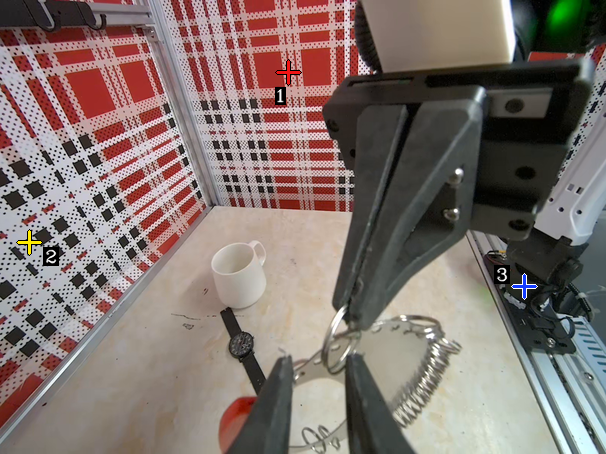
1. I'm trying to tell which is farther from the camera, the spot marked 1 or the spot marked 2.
The spot marked 1
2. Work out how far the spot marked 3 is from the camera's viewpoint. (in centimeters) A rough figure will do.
40 cm
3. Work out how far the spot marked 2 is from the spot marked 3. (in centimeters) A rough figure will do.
81 cm
